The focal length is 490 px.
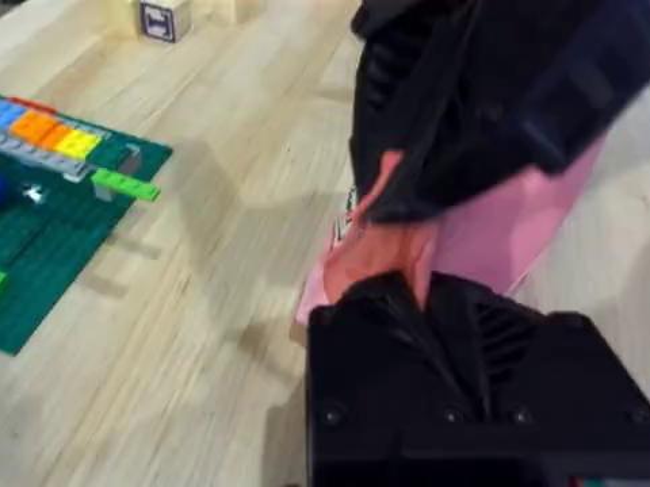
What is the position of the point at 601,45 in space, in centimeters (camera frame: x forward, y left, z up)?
(12.0, -6.5, 4.6)

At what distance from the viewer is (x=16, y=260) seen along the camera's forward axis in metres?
0.253

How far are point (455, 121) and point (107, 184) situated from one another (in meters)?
0.164

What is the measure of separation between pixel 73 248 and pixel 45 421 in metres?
0.095

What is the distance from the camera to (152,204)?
296mm

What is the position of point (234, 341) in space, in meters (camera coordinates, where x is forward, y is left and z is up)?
(0.248, 0.046, -0.050)

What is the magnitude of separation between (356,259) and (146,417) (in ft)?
0.391

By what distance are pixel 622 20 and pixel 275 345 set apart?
0.192 meters

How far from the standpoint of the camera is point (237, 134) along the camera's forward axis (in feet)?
1.147

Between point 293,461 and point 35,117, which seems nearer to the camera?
point 293,461

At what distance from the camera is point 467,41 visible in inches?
5.55

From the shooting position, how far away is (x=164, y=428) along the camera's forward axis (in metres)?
0.216

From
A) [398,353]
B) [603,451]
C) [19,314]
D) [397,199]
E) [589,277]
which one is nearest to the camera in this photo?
[603,451]

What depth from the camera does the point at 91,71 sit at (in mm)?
370

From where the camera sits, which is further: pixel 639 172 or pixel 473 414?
pixel 639 172

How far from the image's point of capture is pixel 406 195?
6.31 inches

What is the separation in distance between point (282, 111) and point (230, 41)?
10.3 centimetres

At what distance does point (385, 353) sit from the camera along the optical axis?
12.7 centimetres

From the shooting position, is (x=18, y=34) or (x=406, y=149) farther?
(x=18, y=34)

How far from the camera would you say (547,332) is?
136 mm

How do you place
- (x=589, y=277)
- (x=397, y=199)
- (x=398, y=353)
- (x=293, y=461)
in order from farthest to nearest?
(x=589, y=277), (x=293, y=461), (x=397, y=199), (x=398, y=353)

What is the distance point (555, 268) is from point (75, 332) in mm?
279

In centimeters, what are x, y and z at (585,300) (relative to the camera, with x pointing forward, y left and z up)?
(30.1, -15.4, -3.4)
